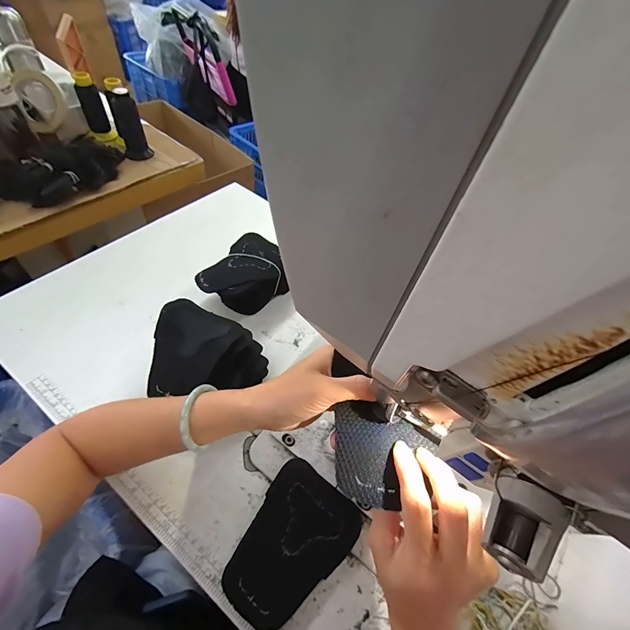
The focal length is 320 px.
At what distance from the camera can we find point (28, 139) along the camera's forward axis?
617mm

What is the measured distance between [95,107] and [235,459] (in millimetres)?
797

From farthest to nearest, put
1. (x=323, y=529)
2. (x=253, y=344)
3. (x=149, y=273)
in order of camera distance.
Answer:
(x=149, y=273)
(x=253, y=344)
(x=323, y=529)

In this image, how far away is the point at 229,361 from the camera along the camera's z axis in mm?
383

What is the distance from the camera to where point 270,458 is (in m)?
0.39

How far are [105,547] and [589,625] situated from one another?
0.57 m

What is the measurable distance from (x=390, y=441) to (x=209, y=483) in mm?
244

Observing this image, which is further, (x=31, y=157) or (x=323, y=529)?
(x=31, y=157)

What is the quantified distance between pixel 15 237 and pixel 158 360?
418 mm

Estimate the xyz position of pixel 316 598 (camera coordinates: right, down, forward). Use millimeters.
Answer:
(2, 288, 321)

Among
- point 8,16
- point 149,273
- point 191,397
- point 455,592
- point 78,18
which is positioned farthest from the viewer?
point 78,18

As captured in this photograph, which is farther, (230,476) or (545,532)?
(230,476)

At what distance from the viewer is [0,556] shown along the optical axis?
205 mm

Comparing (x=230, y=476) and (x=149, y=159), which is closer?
(x=230, y=476)

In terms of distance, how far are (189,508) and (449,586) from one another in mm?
277

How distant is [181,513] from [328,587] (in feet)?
0.57

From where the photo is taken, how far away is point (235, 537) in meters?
0.34

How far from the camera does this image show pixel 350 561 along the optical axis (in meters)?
0.34

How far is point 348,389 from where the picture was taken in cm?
24.9

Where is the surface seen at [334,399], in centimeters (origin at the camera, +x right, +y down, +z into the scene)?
(1.5, 6.7, 25.2)

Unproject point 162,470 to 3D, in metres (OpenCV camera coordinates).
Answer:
(-0.180, 0.186, 0.375)

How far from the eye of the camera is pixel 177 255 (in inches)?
22.01

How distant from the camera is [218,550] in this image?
1.091ft
